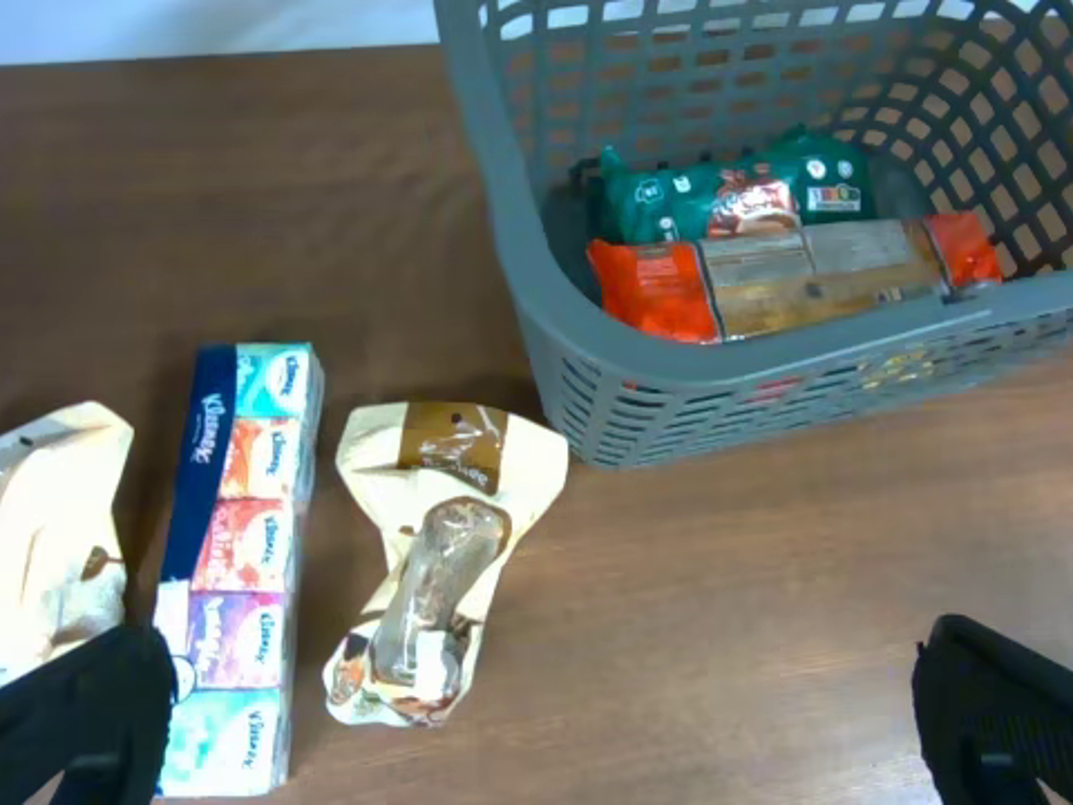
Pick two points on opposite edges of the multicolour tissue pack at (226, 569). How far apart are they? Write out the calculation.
True size ≈ 7.4 cm
Endpoints: (164, 563), (295, 576)
Size in the image = √((295 − 164)² + (576 − 563)²) = 132 px
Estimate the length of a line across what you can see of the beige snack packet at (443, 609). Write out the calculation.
True size ≈ 19.3 cm
Endpoints: (437, 723), (454, 404)
Size in the image = √((454 − 437)² + (723 − 404)²) = 319 px
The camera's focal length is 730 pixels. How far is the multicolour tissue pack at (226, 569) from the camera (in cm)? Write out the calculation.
Distance from the camera = focal length × true size ÷ size in the image = 730 × 7.4 ÷ 132 = 40.9 cm
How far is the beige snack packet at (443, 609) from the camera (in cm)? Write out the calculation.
Distance from the camera = focal length × true size ÷ size in the image = 730 × 19.3 ÷ 319 = 44.2 cm
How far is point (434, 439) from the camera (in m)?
0.470
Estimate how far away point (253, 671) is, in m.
0.401
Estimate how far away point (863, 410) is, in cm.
53.2
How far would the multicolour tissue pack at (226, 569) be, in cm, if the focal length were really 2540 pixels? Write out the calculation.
Distance from the camera = focal length × true size ÷ size in the image = 2540 × 7.4 ÷ 132 = 142.4 cm
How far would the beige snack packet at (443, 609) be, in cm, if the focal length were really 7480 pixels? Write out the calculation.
Distance from the camera = focal length × true size ÷ size in the image = 7480 × 19.3 ÷ 319 = 452.6 cm
